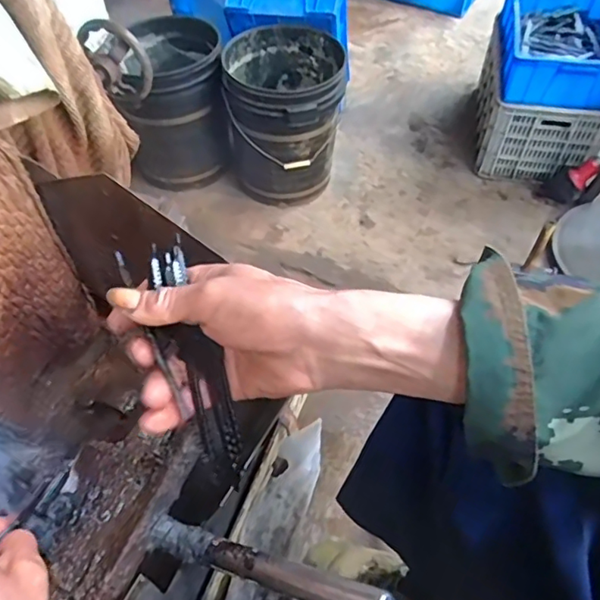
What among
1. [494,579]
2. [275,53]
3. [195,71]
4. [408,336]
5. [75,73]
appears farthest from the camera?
[275,53]

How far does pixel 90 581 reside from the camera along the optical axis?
0.349m

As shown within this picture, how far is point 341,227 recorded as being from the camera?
184.8 centimetres

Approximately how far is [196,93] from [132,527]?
150.8cm

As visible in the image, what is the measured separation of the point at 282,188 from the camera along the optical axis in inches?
70.00

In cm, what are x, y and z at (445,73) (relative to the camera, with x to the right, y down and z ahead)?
(62.2, -97.4, 242.9)

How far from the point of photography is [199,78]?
1637 millimetres

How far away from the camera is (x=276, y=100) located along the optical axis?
155.5cm

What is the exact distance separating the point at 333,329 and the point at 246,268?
0.064 metres

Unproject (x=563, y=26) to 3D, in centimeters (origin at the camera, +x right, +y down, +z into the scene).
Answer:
(90.2, -93.8, 196.6)

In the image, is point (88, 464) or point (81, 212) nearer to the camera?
point (88, 464)

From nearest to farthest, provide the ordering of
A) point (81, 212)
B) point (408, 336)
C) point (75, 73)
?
point (408, 336), point (81, 212), point (75, 73)

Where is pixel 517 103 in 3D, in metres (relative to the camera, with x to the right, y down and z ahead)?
(0.663, -0.600, 1.732)

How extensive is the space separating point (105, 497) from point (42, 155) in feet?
1.227

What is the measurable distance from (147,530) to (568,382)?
0.931 ft

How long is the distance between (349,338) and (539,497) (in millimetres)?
165

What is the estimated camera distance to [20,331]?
54.7cm

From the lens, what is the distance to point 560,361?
0.288m

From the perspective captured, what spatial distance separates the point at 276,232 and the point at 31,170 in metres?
1.283

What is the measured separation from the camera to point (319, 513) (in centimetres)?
124.6

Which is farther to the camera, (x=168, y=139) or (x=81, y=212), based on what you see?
(x=168, y=139)

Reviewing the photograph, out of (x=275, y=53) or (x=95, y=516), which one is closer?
(x=95, y=516)

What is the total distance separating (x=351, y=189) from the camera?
1955mm
